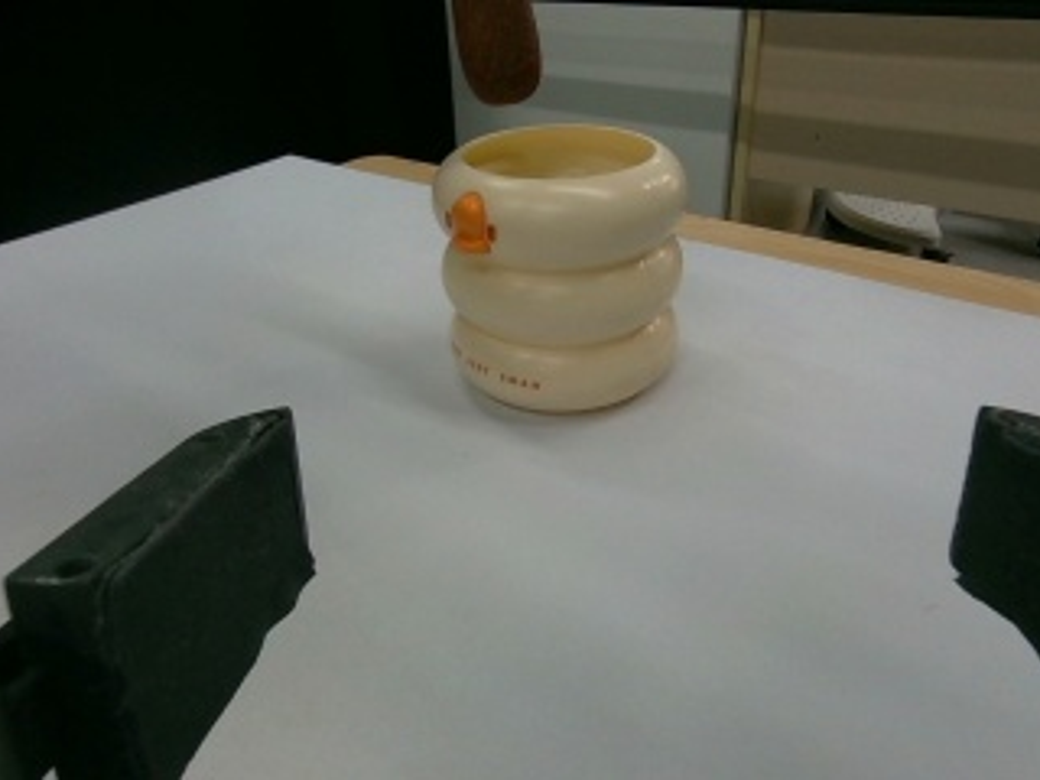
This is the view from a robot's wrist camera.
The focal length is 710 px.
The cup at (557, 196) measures 9.6 cm across.
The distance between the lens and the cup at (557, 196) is 24.8 cm.
